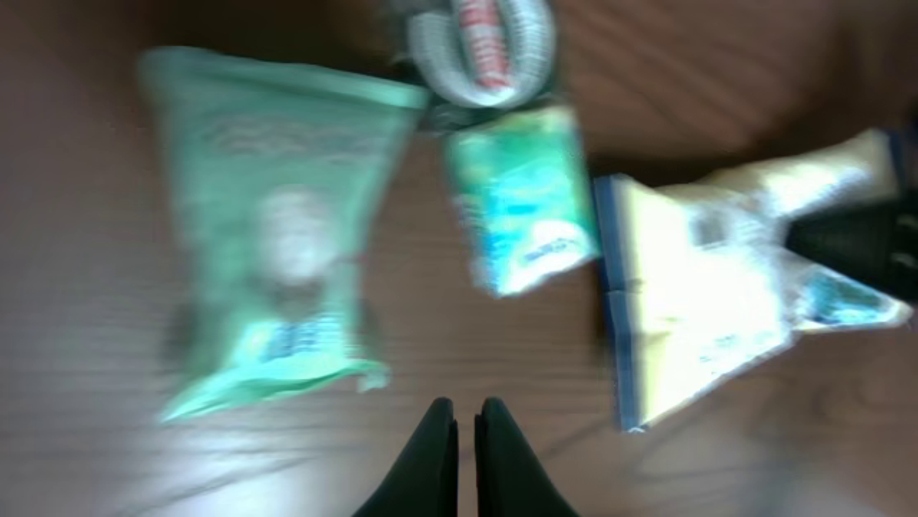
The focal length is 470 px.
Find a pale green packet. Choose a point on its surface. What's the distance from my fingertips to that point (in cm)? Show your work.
Where the fingertips would meet: pixel (458, 424), depth ~ 9.5 cm
Pale green packet: pixel (284, 134), depth ~ 15.4 cm
Ahead = object depth - fingertip depth = 15.4 - 9.5 = 5.9 cm
Right of the fingertips ~ -5.8 cm
Down from the fingertips ~ -7.5 cm
Straight-line distance = sqrt(ahead**2 + right**2 + down**2) = sqrt(5.9**2 + (-5.8)**2 + (-7.5)**2) = 11.2 cm
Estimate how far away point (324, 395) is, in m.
0.20
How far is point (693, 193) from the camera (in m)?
0.26
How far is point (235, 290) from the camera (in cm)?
15.2
